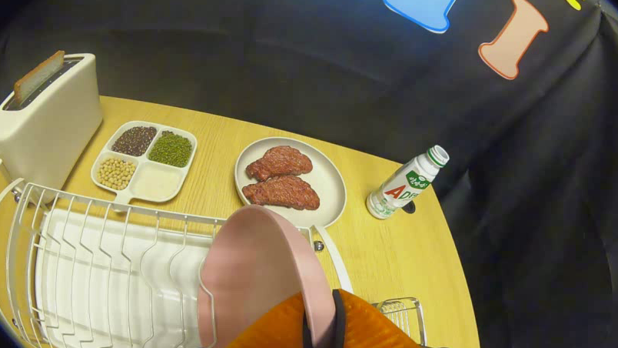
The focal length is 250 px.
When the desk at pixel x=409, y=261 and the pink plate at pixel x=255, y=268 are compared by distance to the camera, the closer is the pink plate.
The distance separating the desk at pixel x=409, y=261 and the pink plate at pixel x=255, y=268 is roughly 339 millimeters.
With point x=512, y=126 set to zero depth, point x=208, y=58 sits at -174 millimeters.
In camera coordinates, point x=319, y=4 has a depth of 354 millimeters.
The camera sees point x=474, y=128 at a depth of 607 millimeters.
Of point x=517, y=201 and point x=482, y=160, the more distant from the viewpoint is point x=482, y=160.
